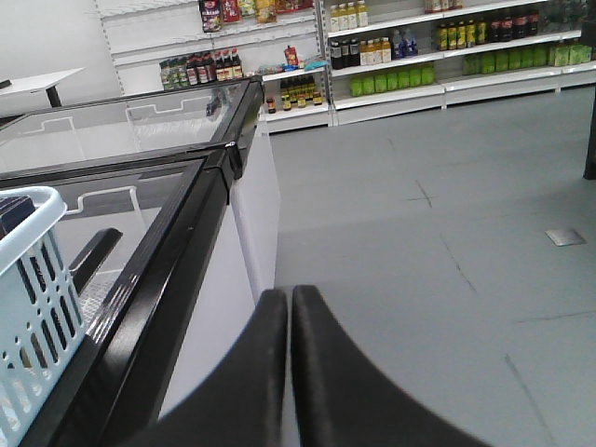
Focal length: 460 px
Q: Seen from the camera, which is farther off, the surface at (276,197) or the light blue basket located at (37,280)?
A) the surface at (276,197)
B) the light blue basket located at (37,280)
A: A
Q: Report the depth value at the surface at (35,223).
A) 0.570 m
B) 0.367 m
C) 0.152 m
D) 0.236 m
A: B
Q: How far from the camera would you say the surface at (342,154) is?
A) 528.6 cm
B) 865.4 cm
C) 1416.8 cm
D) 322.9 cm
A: D
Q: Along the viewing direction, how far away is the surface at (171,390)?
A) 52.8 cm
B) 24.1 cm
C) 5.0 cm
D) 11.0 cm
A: A
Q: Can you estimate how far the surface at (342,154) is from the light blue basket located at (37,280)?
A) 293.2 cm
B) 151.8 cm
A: A
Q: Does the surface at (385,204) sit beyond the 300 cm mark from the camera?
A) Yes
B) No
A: B
